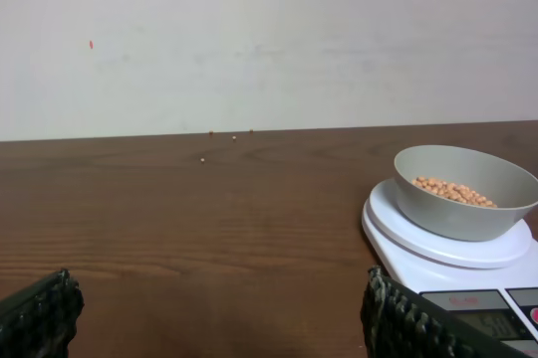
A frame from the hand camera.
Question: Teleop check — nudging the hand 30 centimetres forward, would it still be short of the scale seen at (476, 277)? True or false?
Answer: false

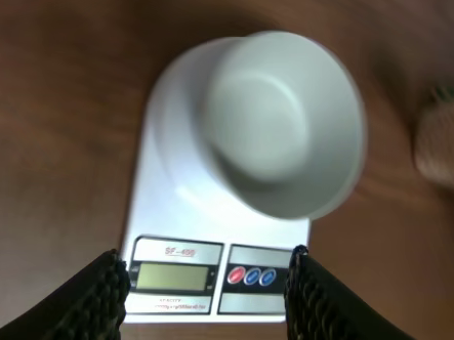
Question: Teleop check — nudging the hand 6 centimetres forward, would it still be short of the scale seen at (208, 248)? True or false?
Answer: true

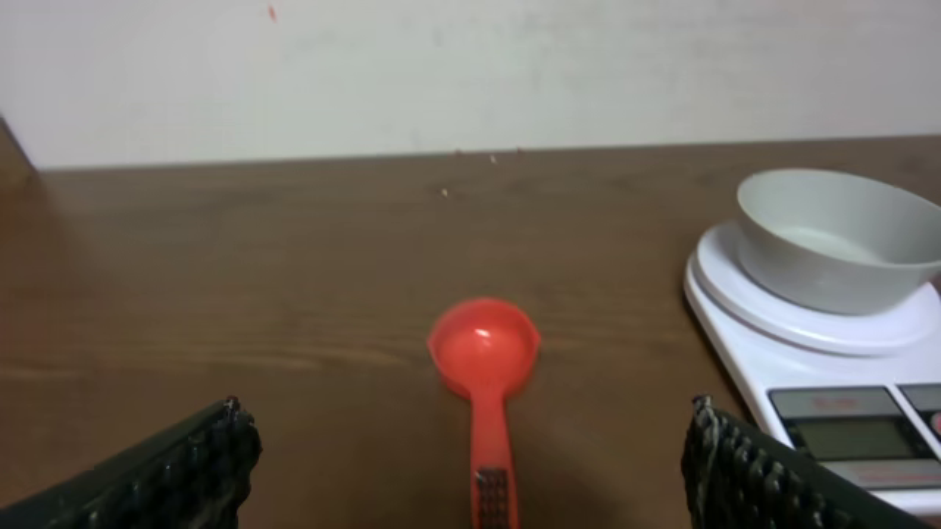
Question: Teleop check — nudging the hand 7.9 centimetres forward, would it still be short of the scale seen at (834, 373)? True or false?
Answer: true

